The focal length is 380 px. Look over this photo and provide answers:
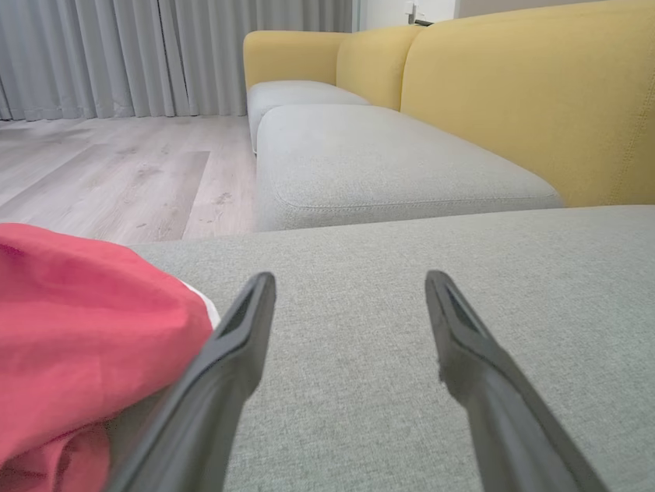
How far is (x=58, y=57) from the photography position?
9.864 ft

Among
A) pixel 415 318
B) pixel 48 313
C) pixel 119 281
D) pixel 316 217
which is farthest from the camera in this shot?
pixel 316 217

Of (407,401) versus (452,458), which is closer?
(452,458)

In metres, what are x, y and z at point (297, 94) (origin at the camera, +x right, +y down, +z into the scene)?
(-0.145, -0.734, 1.870)

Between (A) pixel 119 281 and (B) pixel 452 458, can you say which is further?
(A) pixel 119 281

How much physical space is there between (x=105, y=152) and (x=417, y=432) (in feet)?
8.176

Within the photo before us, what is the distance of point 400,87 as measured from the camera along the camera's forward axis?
63.72 inches

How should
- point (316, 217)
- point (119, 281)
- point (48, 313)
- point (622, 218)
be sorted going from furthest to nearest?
point (316, 217) → point (622, 218) → point (119, 281) → point (48, 313)

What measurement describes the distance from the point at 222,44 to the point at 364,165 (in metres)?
3.065

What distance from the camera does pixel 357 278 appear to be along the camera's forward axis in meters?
0.315

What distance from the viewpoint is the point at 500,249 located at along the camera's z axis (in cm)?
36.3

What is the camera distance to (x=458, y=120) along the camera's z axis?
115.5 centimetres

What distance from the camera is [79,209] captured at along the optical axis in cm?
145.3

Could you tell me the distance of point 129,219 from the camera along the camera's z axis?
138.0 centimetres

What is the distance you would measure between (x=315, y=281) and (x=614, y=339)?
219 millimetres

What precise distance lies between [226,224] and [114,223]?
15.07 inches

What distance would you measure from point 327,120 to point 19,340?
3.461 feet

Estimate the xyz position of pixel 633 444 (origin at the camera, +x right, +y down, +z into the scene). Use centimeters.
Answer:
(15.8, 10.3, 18.1)

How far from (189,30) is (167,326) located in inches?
140.54

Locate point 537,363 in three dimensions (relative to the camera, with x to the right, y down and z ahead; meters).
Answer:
(0.131, 0.073, 0.227)

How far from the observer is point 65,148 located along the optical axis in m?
2.296

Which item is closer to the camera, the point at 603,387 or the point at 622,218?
the point at 603,387

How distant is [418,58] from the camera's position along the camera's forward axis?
1.431 m
